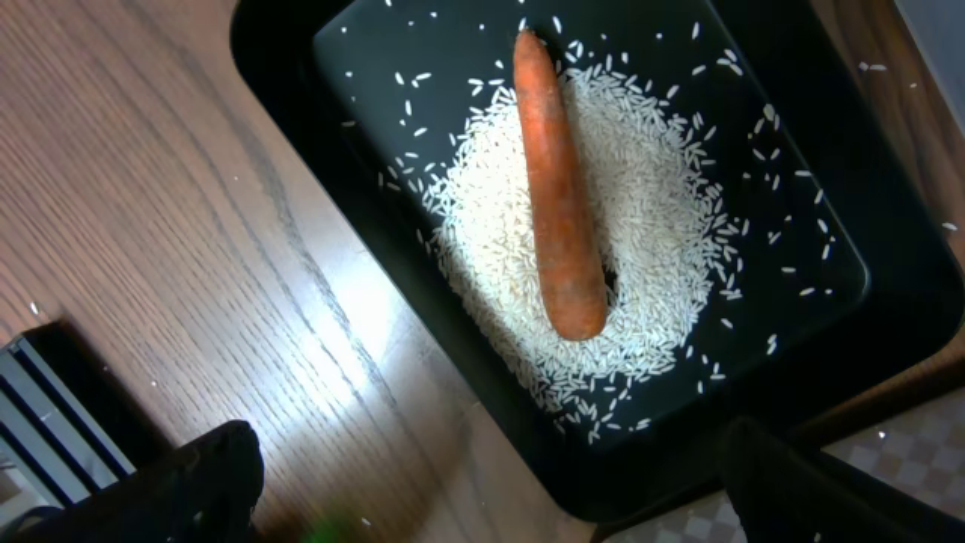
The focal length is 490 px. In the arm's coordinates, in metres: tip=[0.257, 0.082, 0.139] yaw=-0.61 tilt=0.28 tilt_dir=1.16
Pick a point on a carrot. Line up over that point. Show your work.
Carrot: pixel (567, 255)
Where the gripper would land: (501, 286)
Gap right in the image ≈ 0.028 m
Gap up in the image ≈ 0.019 m
Image right, in the arm's axes = (cos(yaw), sin(yaw)) = (cos(-0.61), sin(-0.61)) = (0.820, -0.573)
Image up, in the arm's axes = (-sin(yaw), cos(yaw)) = (0.573, 0.820)
Move = gap right * image right + gap up * image up = 0.028 * (0.820, -0.573) + 0.019 * (0.573, 0.820) = (0.034, 0.000) m
Goal = tip + move = (0.257, 0.082) + (0.034, 0.000) = (0.291, 0.082) m
Distance to move = sqrt(0.034^2 + 0.000^2) = 0.034 m
Lined up already (within 0.02 m)? 0.034 >= 0.02, so no
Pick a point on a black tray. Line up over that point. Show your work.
Black tray: pixel (893, 276)
Where the gripper would land: (501, 286)
Gap right in the image ≈ 0.173 m
Gap up in the image ≈ 0.010 m
Image right, in the arm's axes = (cos(yaw), sin(yaw)) = (cos(-0.61), sin(-0.61)) = (0.820, -0.573)
Image up, in the arm's axes = (-sin(yaw), cos(yaw)) = (0.573, 0.820)
Move = gap right * image right + gap up * image up = 0.173 * (0.820, -0.573) + 0.010 * (0.573, 0.820) = (0.148, -0.091) m
Goal = tip + move = (0.257, 0.082) + (0.148, -0.091) = (0.405, -0.009) m
Distance to move = sqrt(0.148^2 + (-0.091)^2) = 0.174 m
Lined up already (within 0.02 m)? 0.174 >= 0.02, so no
